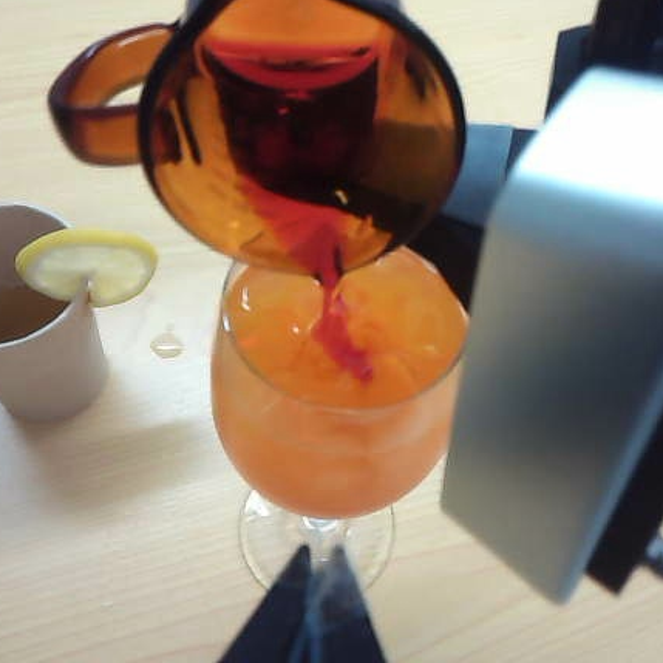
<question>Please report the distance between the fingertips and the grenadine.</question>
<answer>9.7 centimetres</answer>
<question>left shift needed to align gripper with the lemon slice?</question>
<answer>yes</answer>
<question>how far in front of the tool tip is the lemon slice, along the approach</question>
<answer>19.3 centimetres</answer>
